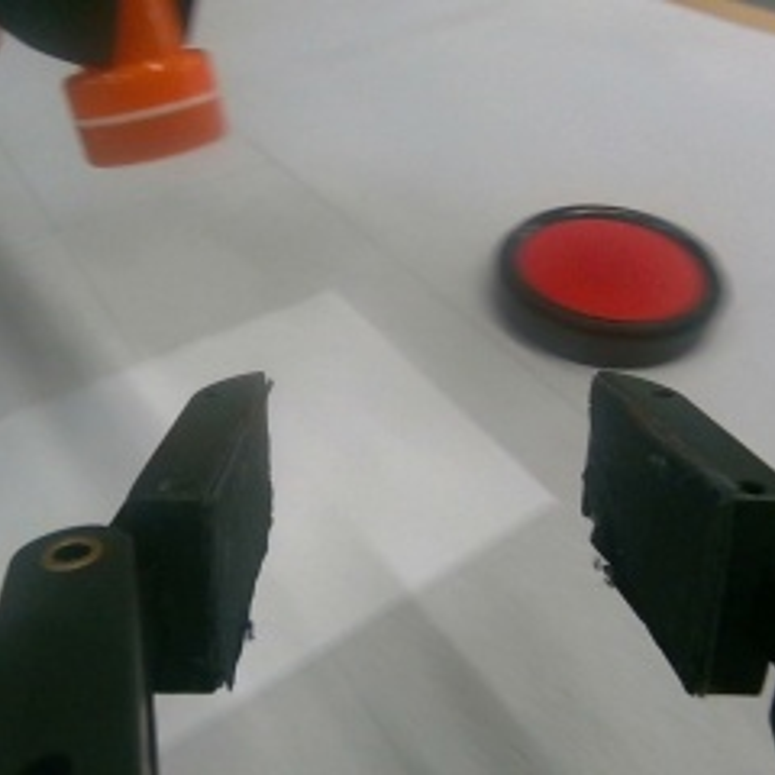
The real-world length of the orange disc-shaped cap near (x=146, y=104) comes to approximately 24 millimetres.
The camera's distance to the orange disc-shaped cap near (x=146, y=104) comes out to 115 millimetres.
